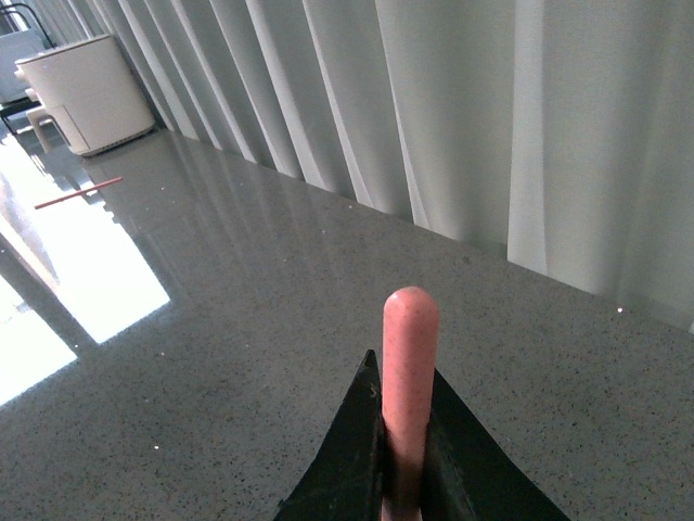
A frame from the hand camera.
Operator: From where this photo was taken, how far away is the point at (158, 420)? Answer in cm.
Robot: 44.1 centimeters
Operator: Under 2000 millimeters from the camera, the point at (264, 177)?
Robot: yes
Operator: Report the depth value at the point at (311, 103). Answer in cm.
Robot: 66.8 centimeters
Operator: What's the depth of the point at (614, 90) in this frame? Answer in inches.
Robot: 13.1 inches
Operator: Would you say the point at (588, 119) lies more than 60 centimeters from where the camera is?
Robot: no
